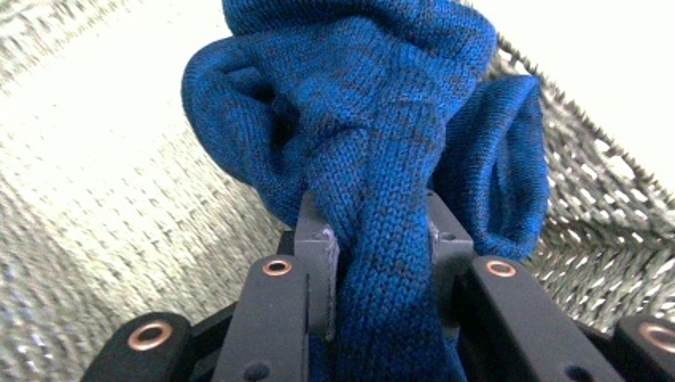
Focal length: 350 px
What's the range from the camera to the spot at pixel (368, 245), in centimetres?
The camera is 7.8 cm from the spot at pixel (368, 245).
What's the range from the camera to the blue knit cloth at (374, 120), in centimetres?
The camera is 8.9 cm from the blue knit cloth at (374, 120).
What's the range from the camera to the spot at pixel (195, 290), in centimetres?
The camera is 23.2 cm from the spot at pixel (195, 290).
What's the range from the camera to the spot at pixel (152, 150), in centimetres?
The camera is 24.7 cm from the spot at pixel (152, 150).
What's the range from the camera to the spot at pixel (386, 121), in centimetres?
The camera is 8.8 cm from the spot at pixel (386, 121).
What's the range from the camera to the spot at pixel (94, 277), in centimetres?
The camera is 23.1 cm from the spot at pixel (94, 277).
